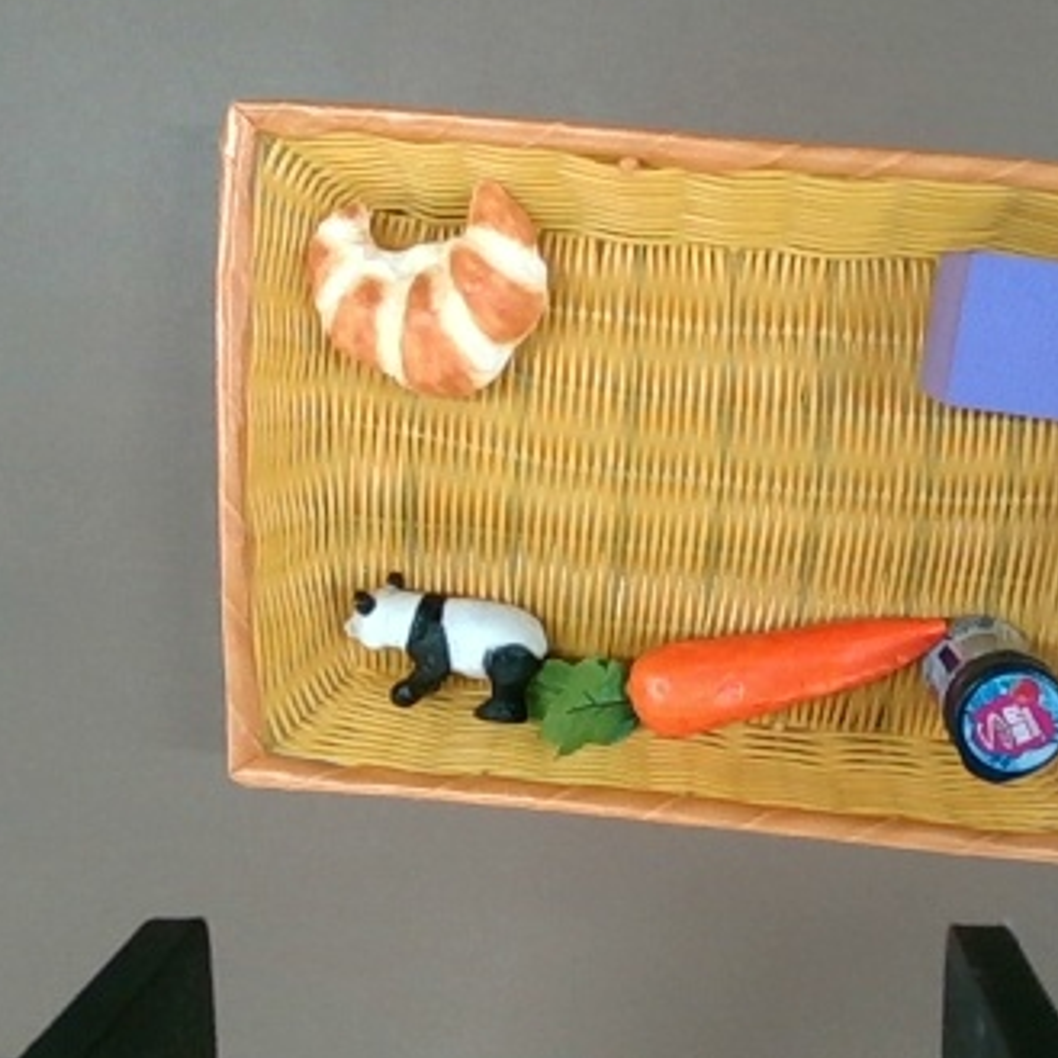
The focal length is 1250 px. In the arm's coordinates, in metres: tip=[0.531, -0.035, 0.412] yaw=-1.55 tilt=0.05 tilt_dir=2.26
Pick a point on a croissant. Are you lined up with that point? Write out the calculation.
Croissant: at (435, 313)
Where the gripper would land: (672, 555)
Offset right in the image ≈ -0.094 m
Offset up in the image ≈ 0.110 m
Image right, in the arm's axes = (cos(yaw), sin(yaw)) = (cos(-1.55), sin(-1.55)) = (0.021, -1.000)
Image up, in the arm's axes = (-sin(yaw), cos(yaw)) = (1.000, 0.021)
Move = offset right * image right + offset up * image up = -0.094 * (0.021, -1.000) + 0.110 * (1.000, 0.021) = (0.108, 0.096) m
Target = tip + move = (0.531, -0.035) + (0.108, 0.096) = (0.639, 0.061) m
Length of the move = sqrt(0.108^2 + 0.096^2) = 0.144 m
Lined up (within 0.02 m)? 0.144 >= 0.02, so no
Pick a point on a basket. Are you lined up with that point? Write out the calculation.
Basket: at (715, 451)
Where the gripper would land: (672, 555)
Offset right in the image ≈ 0.020 m
Offset up in the image ≈ 0.048 m
Image right, in the arm's axes = (cos(yaw), sin(yaw)) = (cos(-1.55), sin(-1.55)) = (0.021, -1.000)
Image up, in the arm's axes = (-sin(yaw), cos(yaw)) = (1.000, 0.021)
Move = offset right * image right + offset up * image up = 0.020 * (0.021, -1.000) + 0.048 * (1.000, 0.021) = (0.048, -0.019) m
Target = tip + move = (0.531, -0.035) + (0.048, -0.019) = (0.579, -0.054) m
Length of the move = sqrt(0.048^2 + (-0.019)^2) = 0.052 m
Lined up (within 0.02 m)? 0.052 >= 0.02, so no
